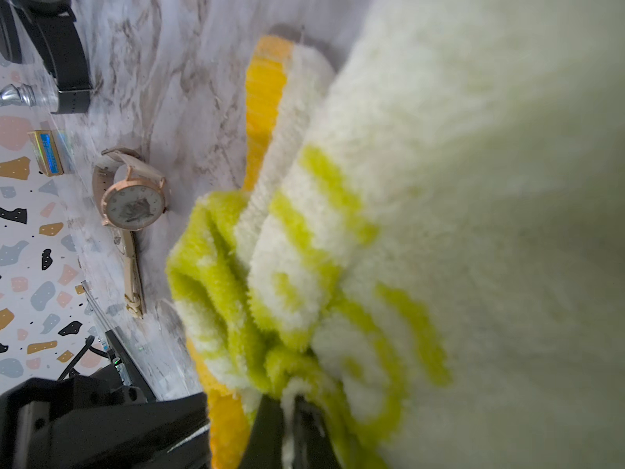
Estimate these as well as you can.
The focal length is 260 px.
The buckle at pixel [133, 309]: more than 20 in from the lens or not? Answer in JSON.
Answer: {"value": false}
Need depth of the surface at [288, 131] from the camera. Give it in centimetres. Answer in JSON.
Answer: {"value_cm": 6.6}
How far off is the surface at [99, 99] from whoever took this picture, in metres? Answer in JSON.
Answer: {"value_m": 0.180}
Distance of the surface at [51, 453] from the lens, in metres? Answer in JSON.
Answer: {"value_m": 0.093}
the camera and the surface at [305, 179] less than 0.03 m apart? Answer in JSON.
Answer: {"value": false}
